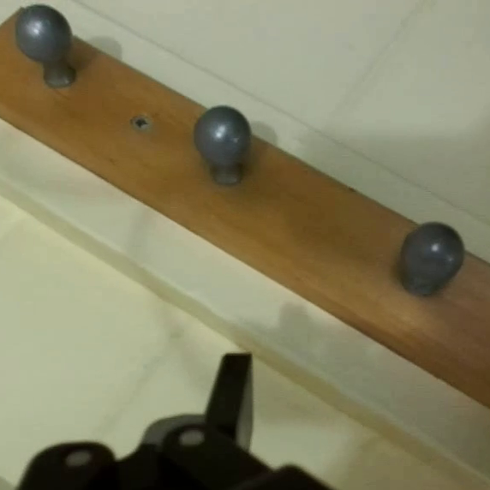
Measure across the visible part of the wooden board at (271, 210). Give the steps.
Physical span ≈ 4.4 cm
Endpoints: (243, 260), (300, 161)
Span in pixels = √((300 − 243)² + (260 − 161)²) = 114 px
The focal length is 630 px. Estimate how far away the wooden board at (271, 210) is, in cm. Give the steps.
Depth = focal length × physical span / span in pixels = 630 × 4.4 / 114 = 24.3 cm
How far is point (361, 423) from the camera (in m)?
0.236
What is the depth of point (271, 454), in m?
0.233
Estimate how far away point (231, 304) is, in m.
0.231
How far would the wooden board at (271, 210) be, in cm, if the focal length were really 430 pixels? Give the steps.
Depth = focal length × physical span / span in pixels = 430 × 4.4 / 114 = 16.6 cm
